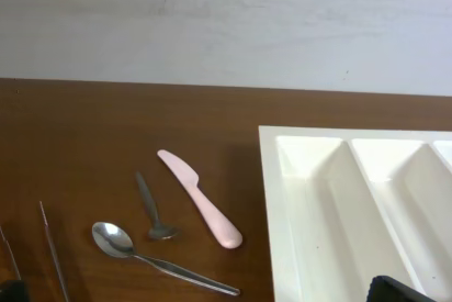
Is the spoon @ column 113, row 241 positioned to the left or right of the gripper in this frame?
left
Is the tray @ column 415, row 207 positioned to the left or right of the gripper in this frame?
right
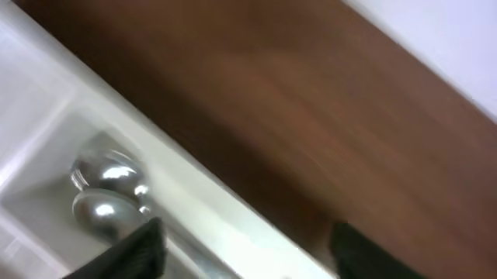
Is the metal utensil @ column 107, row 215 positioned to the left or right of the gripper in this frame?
left
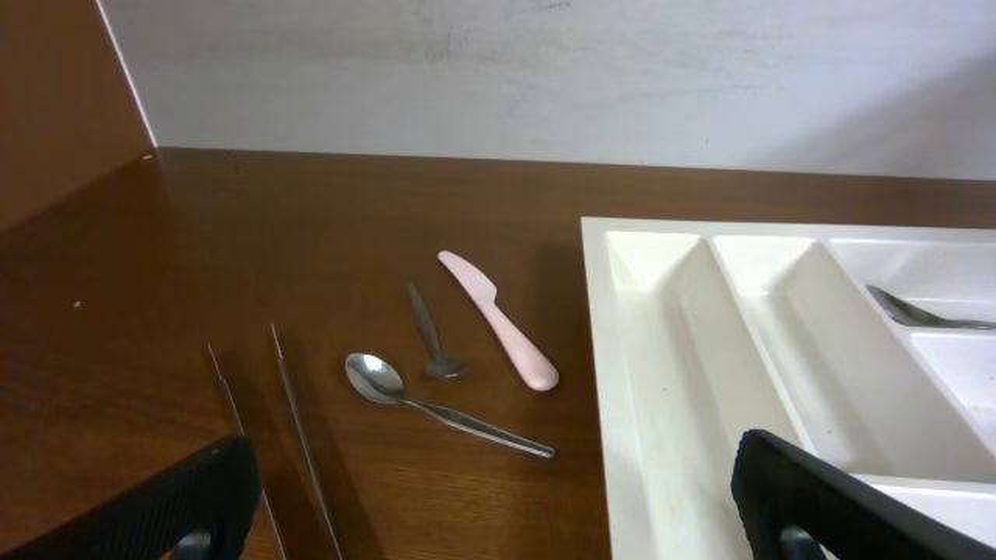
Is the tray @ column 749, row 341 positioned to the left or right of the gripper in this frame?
right
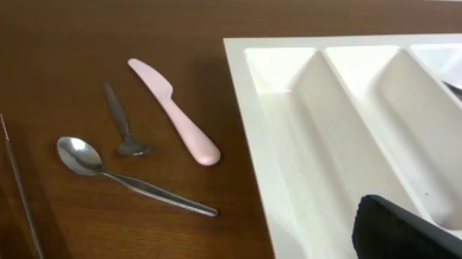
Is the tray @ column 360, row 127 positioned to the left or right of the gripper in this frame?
right
